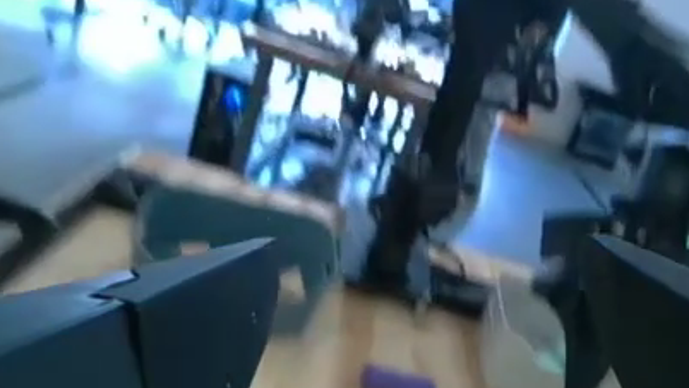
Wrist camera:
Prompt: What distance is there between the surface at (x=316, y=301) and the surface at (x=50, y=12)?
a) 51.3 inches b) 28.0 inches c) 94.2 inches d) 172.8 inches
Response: d

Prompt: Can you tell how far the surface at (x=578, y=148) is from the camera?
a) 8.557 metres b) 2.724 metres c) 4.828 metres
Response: c

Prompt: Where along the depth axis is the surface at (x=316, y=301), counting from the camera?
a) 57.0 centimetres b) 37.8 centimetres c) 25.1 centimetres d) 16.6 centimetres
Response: a

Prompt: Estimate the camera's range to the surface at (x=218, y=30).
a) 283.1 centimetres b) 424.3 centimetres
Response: b

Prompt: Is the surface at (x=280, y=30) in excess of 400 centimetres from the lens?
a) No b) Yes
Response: a

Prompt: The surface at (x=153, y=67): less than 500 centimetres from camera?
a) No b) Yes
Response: b

